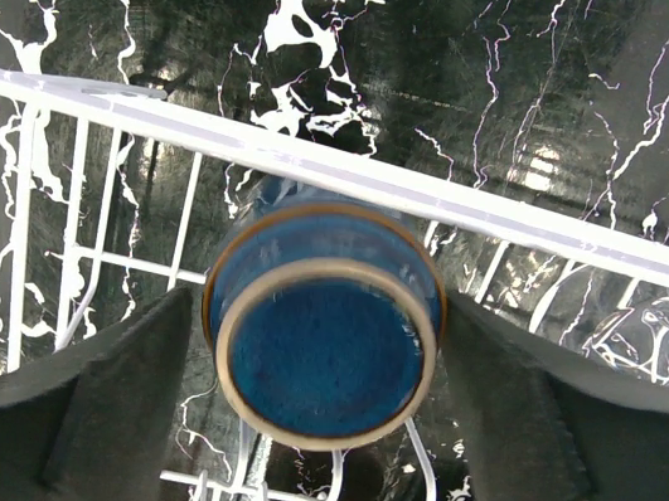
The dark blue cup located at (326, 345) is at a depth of 10.8cm.
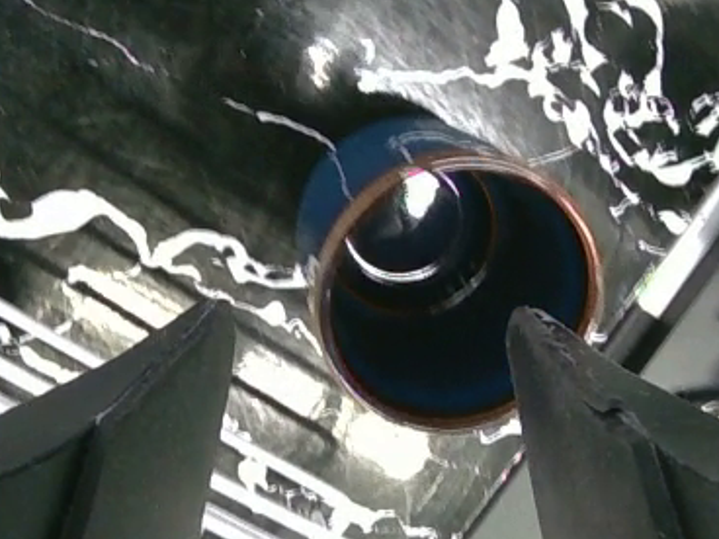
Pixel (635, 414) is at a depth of 9.0cm.
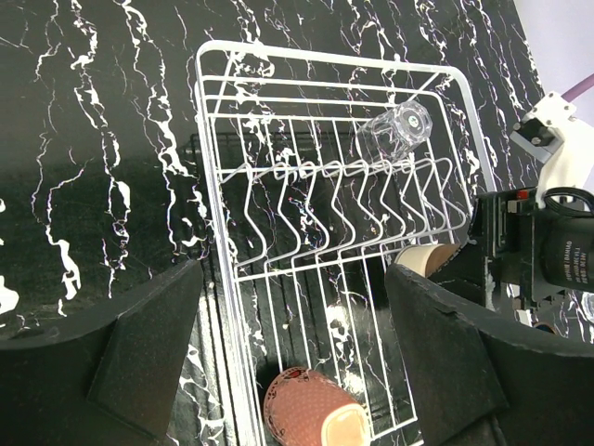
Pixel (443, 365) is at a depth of 9.4cm.
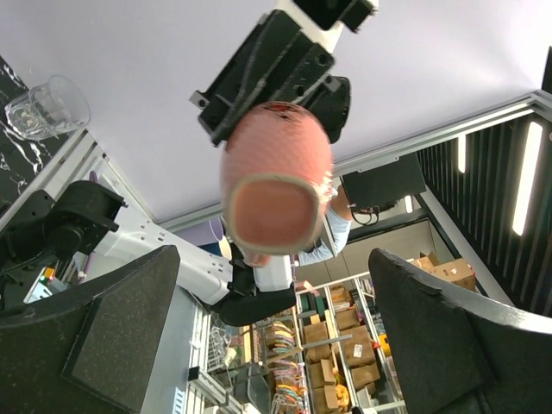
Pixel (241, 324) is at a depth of 53.2cm.
